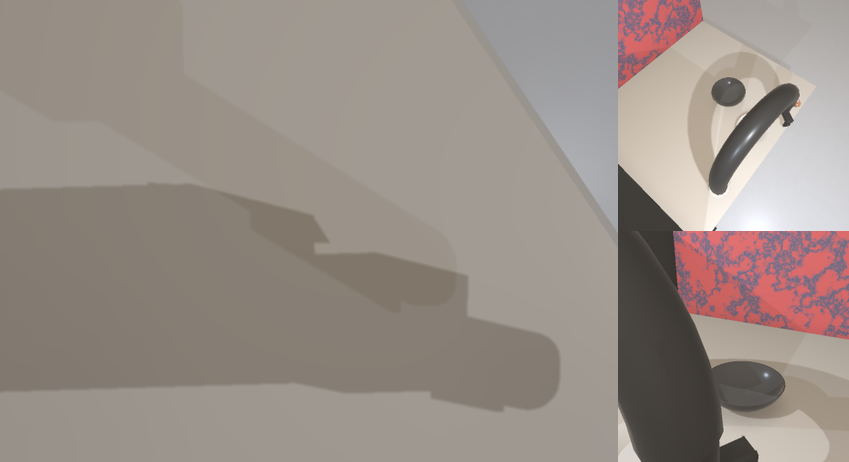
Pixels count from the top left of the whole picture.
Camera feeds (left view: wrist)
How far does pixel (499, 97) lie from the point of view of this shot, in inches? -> 4.6 in
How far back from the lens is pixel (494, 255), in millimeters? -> 121 mm
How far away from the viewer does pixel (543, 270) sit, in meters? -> 0.121 m
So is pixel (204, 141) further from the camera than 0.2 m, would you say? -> no
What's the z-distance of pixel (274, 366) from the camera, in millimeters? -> 127 mm
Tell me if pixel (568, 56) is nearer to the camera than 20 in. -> no
